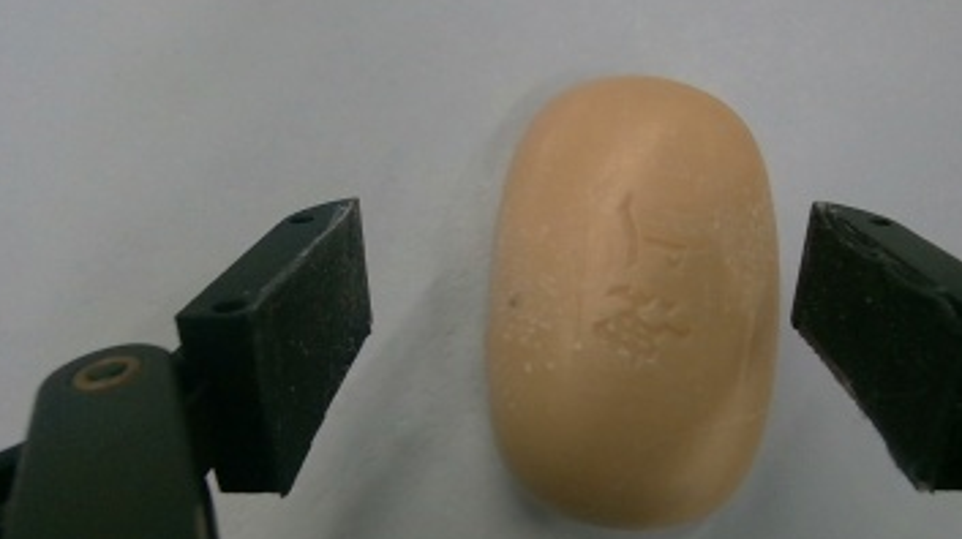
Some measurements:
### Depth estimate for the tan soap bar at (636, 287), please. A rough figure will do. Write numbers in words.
Eleven centimetres

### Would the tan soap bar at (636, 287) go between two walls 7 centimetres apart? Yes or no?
Yes

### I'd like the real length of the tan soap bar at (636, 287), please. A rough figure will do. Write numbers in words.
Nine centimetres

